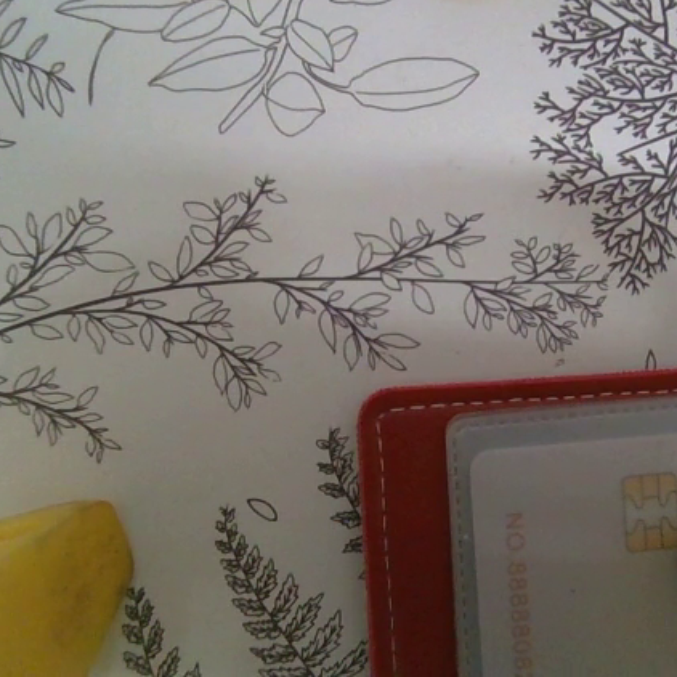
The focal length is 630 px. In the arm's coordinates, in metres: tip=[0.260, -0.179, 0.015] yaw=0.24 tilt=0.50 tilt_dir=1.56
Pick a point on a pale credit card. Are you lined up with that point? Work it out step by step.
Pale credit card: pixel (579, 523)
Going straight down, the gripper lands at: (424, 519)
Gap right in the picture ≈ 0.023 m
Gap up in the picture ≈ -0.002 m
Picture right, in the arm's axes = (cos(yaw), sin(yaw)) = (cos(0.24), sin(0.24)) = (0.971, 0.238)
Picture up, in the arm's axes = (-sin(yaw), cos(yaw)) = (-0.238, 0.971)
Move = gap right × picture right + gap up × picture up = 0.023 × (0.971, 0.238) + (-0.002) × (-0.238, 0.971) = (0.023, 0.004) m
Goal = tip + move = (0.260, -0.179) + (0.023, 0.004) = (0.283, -0.175) m
Length of the move = √(0.023² + 0.004²) = 0.023 m
Lined up (within 0.02 m)? 0.023 ≥ 0.02, so no
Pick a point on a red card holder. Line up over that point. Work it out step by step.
Red card holder: pixel (401, 424)
Going straight down, the gripper lands at: (424, 519)
Gap right in the picture ≈ -0.003 m
Gap up in the picture ≈ 0.014 m
Picture right, in the arm's axes = (cos(yaw), sin(yaw)) = (cos(0.24), sin(0.24)) = (0.971, 0.238)
Picture up, in the arm's axes = (-sin(yaw), cos(yaw)) = (-0.238, 0.971)
Move = gap right × picture right + gap up × picture up = -0.003 × (0.971, 0.238) + 0.014 × (-0.238, 0.971) = (-0.006, 0.013) m
Goal = tip + move = (0.260, -0.179) + (-0.006, 0.013) = (0.254, -0.166) m
Length of the move = √((-0.006)² + 0.013²) = 0.014 m
Lined up before the move (within 0.02 m)? 0.014 < 0.02, so yes
